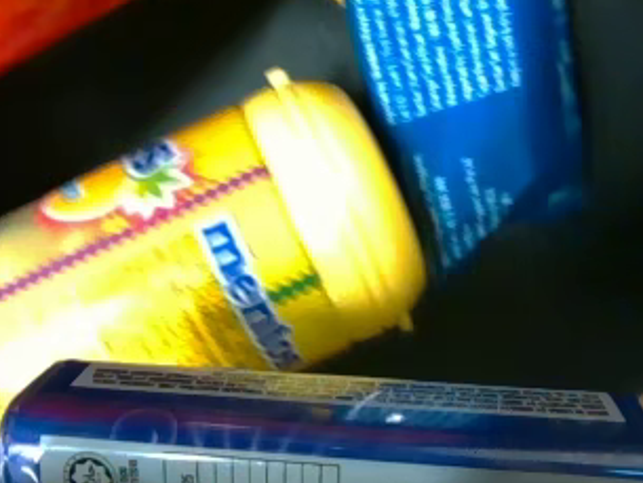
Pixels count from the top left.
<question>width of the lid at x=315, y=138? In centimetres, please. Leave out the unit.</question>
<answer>2.1</answer>
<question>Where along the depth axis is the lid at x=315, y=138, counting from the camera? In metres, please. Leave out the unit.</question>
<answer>0.118</answer>
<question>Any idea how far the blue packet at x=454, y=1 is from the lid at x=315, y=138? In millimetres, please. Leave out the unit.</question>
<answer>39</answer>
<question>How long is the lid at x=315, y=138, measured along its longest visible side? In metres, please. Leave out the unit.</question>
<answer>0.052</answer>
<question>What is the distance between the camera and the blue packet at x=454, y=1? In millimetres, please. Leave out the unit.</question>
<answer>126</answer>
